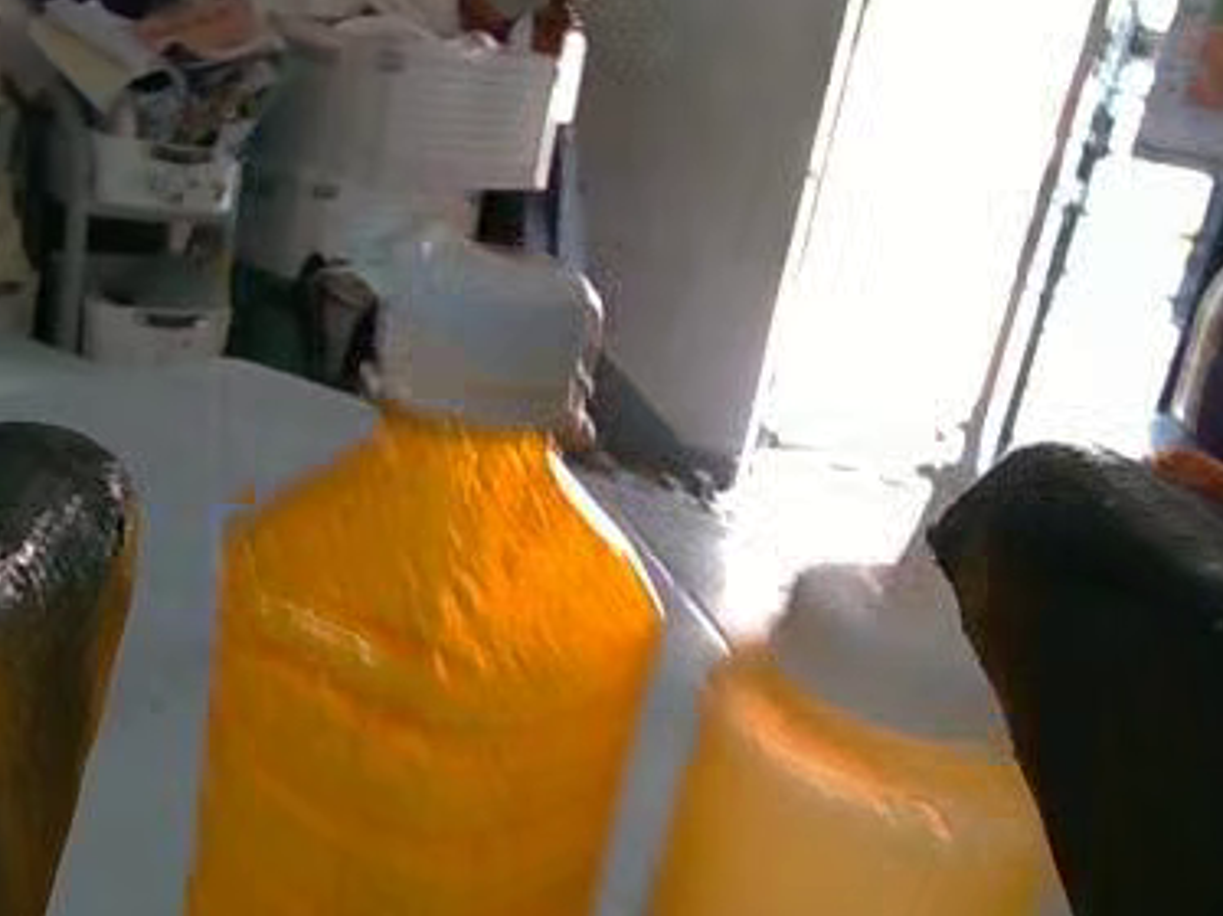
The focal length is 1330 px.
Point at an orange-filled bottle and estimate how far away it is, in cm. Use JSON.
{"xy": [439, 623], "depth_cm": 17.7}
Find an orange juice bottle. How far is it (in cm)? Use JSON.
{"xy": [851, 868], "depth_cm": 17.7}
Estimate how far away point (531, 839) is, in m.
0.184
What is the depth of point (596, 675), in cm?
18.3
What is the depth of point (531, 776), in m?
0.180
